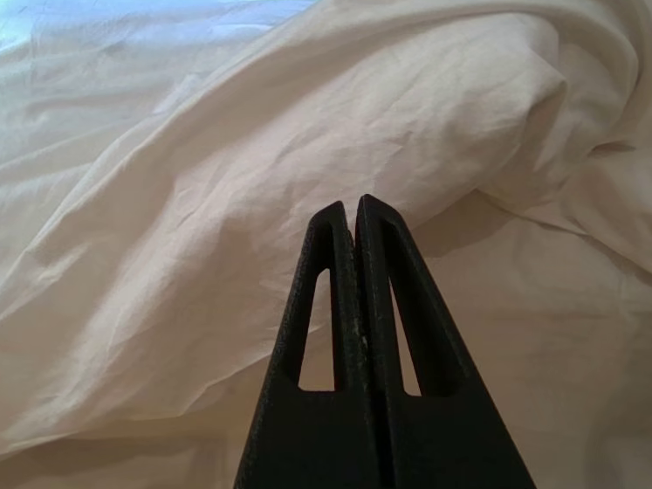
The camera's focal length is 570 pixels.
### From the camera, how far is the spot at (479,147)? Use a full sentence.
From the lens, the spot at (479,147) is about 0.233 meters away.

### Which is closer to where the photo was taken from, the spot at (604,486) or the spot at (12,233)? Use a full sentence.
For the spot at (604,486) versus the spot at (12,233), closer to the camera is the spot at (12,233).

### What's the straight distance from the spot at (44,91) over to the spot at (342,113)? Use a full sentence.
The real-world distance between the spot at (44,91) and the spot at (342,113) is approximately 0.294 meters.

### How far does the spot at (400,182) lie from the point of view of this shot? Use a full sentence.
The distance from the camera to the spot at (400,182) is 0.235 meters.

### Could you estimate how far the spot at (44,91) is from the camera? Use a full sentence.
Looking through the camera, the spot at (44,91) is about 0.426 meters away.

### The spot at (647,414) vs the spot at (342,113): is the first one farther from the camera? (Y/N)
Y

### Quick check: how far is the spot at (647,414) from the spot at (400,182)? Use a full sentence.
The spot at (647,414) and the spot at (400,182) are 0.352 meters apart.

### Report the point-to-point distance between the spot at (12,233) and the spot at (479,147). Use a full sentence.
Going straight from the spot at (12,233) to the spot at (479,147) covers 0.264 meters.

